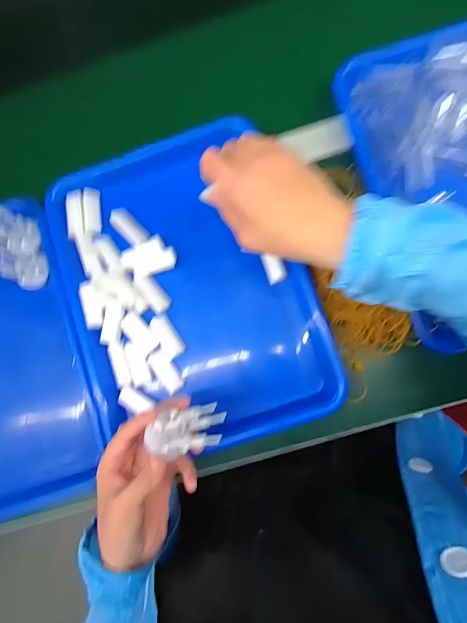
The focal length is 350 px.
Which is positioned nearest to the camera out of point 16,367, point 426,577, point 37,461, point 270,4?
point 426,577

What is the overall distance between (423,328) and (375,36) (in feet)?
2.292

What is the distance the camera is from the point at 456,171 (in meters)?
0.378

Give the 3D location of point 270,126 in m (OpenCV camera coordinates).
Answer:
(0.088, -0.437, 0.840)

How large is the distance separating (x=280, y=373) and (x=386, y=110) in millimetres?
303

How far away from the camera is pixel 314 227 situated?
26.6cm

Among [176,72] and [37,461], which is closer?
[37,461]

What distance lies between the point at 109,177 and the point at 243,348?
24.3cm

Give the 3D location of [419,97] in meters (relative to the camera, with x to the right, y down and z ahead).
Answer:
(0.198, -0.227, 0.376)

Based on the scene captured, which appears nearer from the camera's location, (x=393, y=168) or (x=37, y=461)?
(x=393, y=168)

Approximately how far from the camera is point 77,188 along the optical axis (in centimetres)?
40.1

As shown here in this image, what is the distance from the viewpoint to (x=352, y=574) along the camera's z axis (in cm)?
23.0

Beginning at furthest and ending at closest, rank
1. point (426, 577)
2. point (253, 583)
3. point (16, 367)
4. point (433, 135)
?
point (16, 367)
point (433, 135)
point (253, 583)
point (426, 577)

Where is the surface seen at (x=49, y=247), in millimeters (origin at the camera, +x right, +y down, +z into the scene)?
(-202, -70, 389)

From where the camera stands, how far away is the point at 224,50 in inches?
29.41

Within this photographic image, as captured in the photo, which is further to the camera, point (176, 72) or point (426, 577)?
point (176, 72)

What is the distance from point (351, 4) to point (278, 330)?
2.423ft

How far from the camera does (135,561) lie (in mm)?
296

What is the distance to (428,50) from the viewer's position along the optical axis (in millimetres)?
386

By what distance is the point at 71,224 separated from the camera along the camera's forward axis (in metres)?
0.399

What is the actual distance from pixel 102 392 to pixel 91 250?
0.158 meters

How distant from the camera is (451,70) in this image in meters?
0.379

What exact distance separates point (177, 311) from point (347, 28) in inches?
29.21
